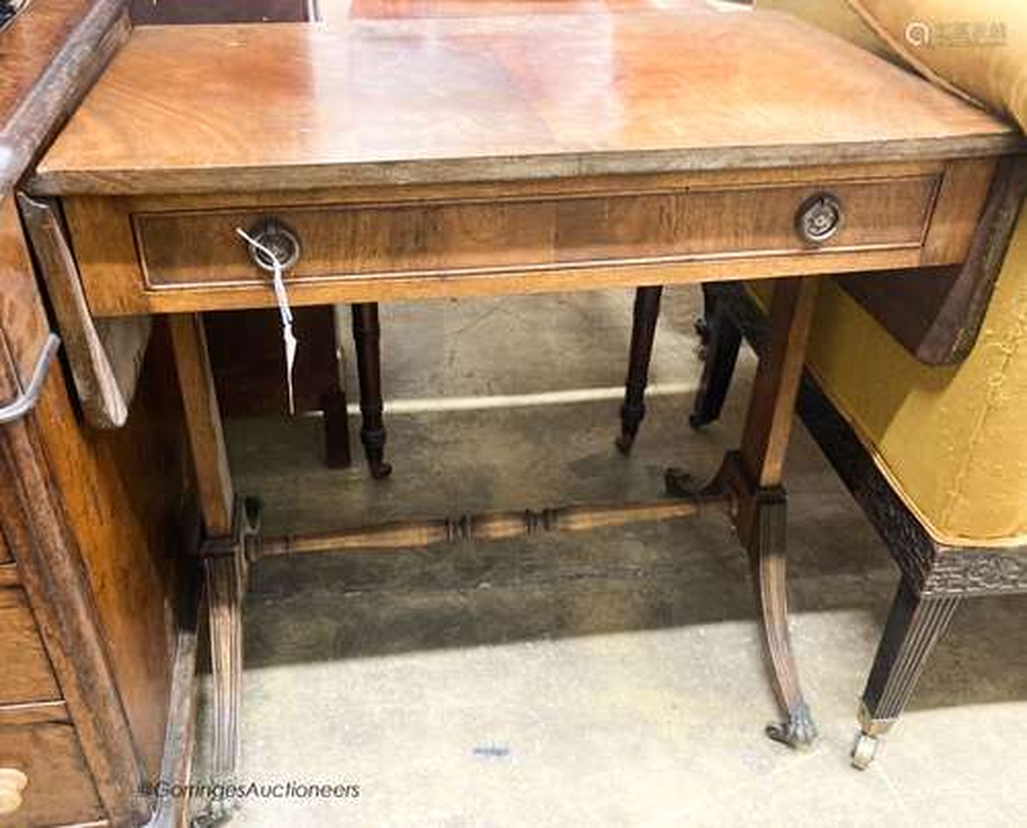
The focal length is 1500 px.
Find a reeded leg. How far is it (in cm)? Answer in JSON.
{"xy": [773, 496], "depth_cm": 173.9}
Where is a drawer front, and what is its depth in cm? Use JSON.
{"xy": [535, 231], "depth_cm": 124.7}
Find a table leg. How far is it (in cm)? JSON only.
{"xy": [216, 545], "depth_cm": 161.5}
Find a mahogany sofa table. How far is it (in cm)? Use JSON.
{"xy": [502, 218], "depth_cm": 123.6}
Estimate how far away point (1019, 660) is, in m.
1.77
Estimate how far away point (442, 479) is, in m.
2.08
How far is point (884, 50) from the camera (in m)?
1.45
